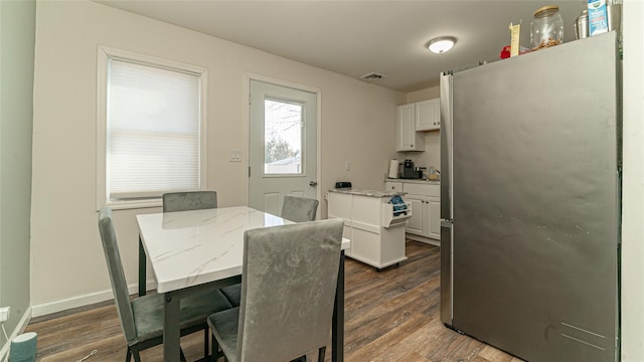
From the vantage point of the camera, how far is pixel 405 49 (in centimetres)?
308

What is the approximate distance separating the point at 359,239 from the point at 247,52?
97.7 inches

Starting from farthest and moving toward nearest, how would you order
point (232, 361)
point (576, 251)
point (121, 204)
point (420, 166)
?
point (420, 166), point (121, 204), point (576, 251), point (232, 361)

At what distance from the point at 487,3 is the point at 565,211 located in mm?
1791

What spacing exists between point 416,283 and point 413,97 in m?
3.34

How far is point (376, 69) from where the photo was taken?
12.1 ft

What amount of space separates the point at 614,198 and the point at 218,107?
303cm

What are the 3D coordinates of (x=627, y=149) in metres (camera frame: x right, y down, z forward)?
(1.35, -0.14, 1.19)

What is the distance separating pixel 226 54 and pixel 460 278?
2988 mm

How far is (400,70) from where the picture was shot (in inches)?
147

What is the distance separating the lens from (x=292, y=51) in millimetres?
3139

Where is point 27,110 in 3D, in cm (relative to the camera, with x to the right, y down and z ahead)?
(-207, -50, 190)

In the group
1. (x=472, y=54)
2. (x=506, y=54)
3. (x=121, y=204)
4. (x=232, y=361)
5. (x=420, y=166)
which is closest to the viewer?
(x=232, y=361)

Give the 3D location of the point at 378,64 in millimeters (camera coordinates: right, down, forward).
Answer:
(743, -1519, 3525)

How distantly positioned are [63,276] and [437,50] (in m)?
4.00

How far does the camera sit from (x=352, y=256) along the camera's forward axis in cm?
328

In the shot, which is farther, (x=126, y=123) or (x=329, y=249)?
(x=126, y=123)

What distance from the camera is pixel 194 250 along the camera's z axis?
113 cm

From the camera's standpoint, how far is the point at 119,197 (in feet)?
7.76

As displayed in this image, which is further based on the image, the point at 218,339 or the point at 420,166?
the point at 420,166

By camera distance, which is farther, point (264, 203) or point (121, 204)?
point (264, 203)

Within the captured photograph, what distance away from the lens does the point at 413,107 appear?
443 centimetres

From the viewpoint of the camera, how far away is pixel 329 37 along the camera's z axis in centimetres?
280
